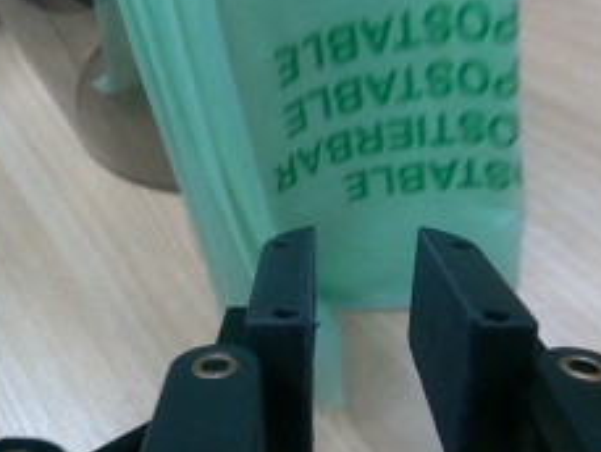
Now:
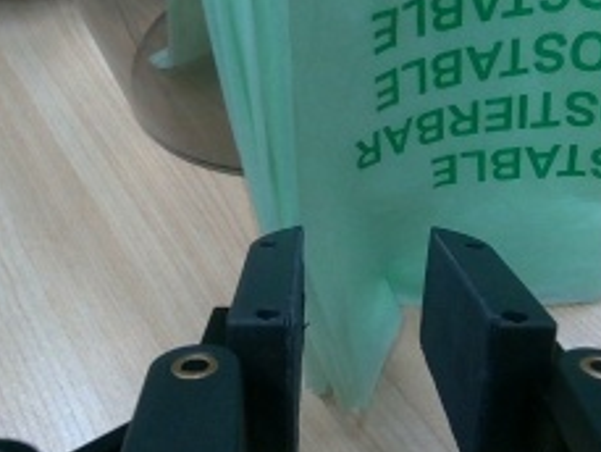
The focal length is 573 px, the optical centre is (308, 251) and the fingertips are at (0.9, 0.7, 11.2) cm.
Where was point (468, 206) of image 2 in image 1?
[381, 217]
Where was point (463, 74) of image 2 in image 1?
[363, 100]
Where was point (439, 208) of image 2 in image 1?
[355, 221]
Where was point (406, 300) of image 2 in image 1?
[338, 306]
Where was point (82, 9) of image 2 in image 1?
[17, 39]
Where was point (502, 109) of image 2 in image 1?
[403, 129]
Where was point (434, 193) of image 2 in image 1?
[349, 207]
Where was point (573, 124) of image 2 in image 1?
[466, 142]
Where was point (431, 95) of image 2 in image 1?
[337, 120]
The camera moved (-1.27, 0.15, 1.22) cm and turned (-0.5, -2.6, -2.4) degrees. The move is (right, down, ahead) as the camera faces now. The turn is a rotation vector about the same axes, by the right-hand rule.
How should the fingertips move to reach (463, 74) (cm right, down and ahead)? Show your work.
In image 1: (363, 100)
Lens distortion: small
Without the rotation = (363, 100) rotated by (0.5, 2.6, 2.4) degrees = (396, 97)
Parallax in x = 396 - 463 = -67 px
Pixels from centre = 396 - 308 = 88 px
Depth = (focal length · move right - pixels from centre · move ahead) / parallax = (573 · (-1.27) - 88 · 1.22) / (-67) = (-727.71 - 107.36) / (-67) = -835.07 / (-67) = 12.5 cm
Right of the camera = (x - centre x) · depth / focal length = (463 - 308) · 12.5 / 573 = 3.4 cm
Down from the camera = (y - centre y) · depth / focal length = (74 - 251) · 12.5 / 573 = -3.9 cm
From the fingertips = (right, down, depth) - fingertips = (3.4, -3.9, 12.5) - (0.9, 0.7, 11.2) = (2.5, -4.6, 1.3) cm
Is that point where the fingertips would close? no
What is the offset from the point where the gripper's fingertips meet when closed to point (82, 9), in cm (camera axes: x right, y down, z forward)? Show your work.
In image 1: (17, 39)
Lens distortion: small
Without the rotation = (17, 39) rotated by (0.5, 2.6, 2.4) degrees = (57, 27)
Parallax in x = 57 - 82 = -25 px
Pixels from centre = 57 - 308 = -251 px
Depth = (focal length · move right - pixels from centre · move ahead) / parallax = (573 · (-1.27) - (-251) · 1.22) / (-25) = (-727.71 - (-306.22)) / (-25) = -421.49 / (-25) = 16.9 cm
Right of the camera = (x - centre x) · depth / focal length = (82 - 308) · 16.9 / 573 = -6.7 cm
Down from the camera = (y - centre y) · depth / focal length = (9 - 251) · 16.9 / 573 = -7.1 cm
From the fingertips = (right, down, depth) - fingertips = (-6.7, -7.1, 16.9) - (0.9, 0.7, 11.2) = (-7.6, -7.8, 5.7) cm
Is that point where the fingertips would close? no
